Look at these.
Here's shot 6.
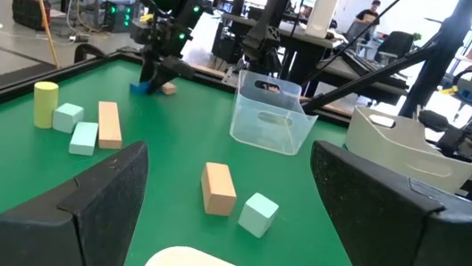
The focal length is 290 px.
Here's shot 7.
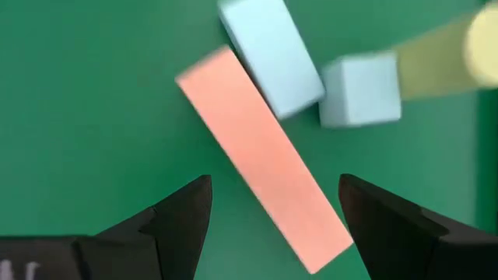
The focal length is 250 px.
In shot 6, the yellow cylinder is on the left.
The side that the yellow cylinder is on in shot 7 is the right.
